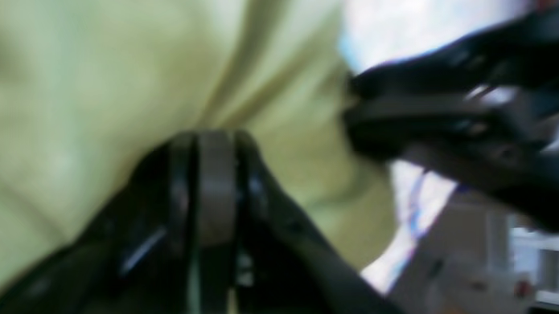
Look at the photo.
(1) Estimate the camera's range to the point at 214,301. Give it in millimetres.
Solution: Approximately 96 millimetres
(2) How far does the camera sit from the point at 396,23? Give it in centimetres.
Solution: Approximately 33.0 centimetres
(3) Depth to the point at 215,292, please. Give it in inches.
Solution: Approximately 3.8 inches
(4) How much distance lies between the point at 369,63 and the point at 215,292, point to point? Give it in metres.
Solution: Approximately 0.228 metres
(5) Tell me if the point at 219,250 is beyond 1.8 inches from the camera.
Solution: Yes
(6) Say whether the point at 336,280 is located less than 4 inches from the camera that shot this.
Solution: Yes
